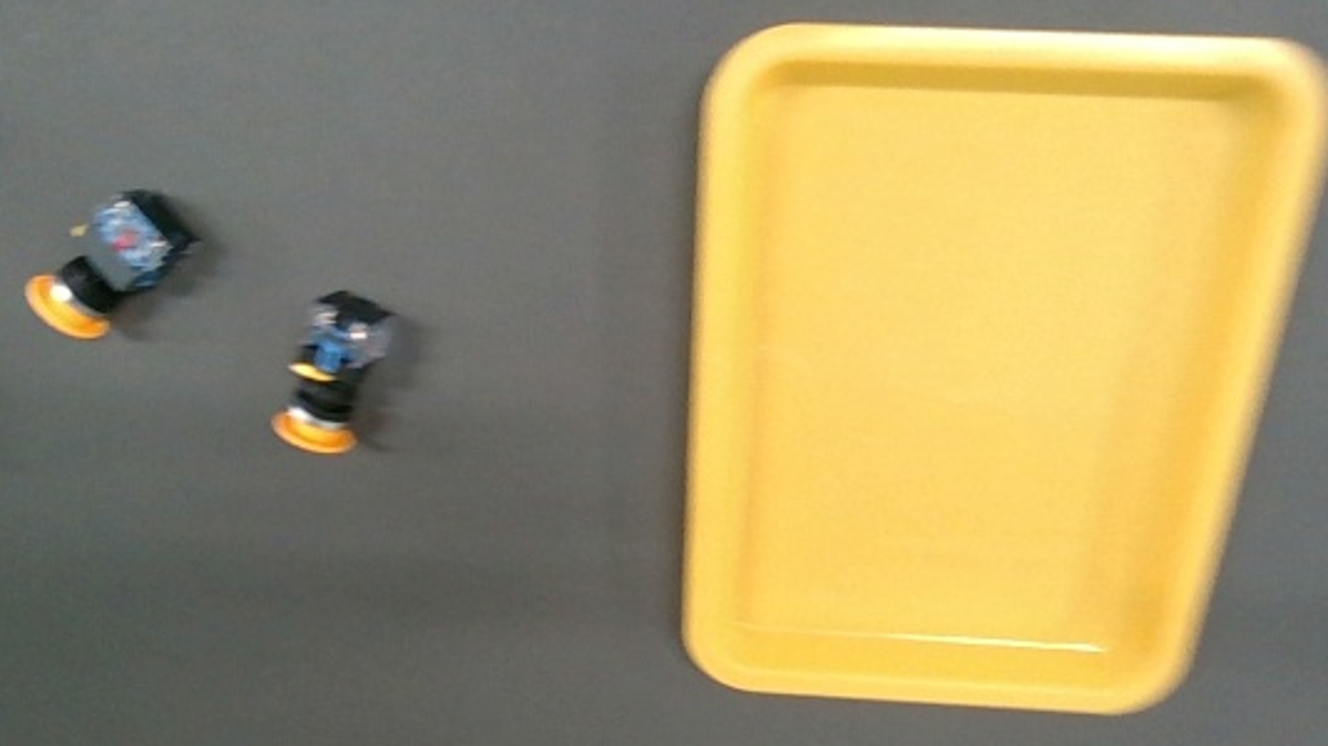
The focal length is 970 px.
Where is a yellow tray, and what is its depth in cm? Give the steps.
Pixel: (1000, 254)
Opposite edges: (995, 705), (1022, 32)
Size in the image = sqrt((1022 - 995)^2 + (705 - 32)^2) = 674 px
Physical size: about 33.8 cm
Depth = focal length * physical size / size in the image = 970 * 33.8 / 674 = 48.6 cm
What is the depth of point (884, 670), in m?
0.541
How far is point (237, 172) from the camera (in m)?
0.483
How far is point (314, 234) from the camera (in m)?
0.492
